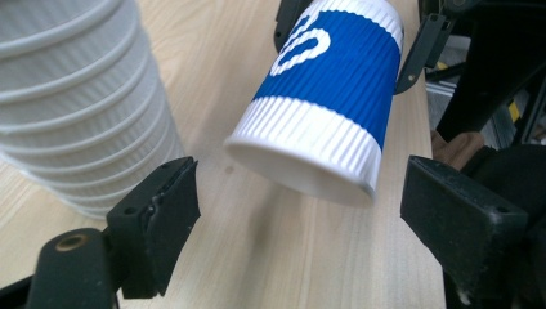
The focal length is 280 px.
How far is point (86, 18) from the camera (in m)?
0.084
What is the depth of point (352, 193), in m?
0.124
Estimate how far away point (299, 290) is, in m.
0.163
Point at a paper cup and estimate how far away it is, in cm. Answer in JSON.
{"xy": [305, 138], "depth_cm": 10.5}
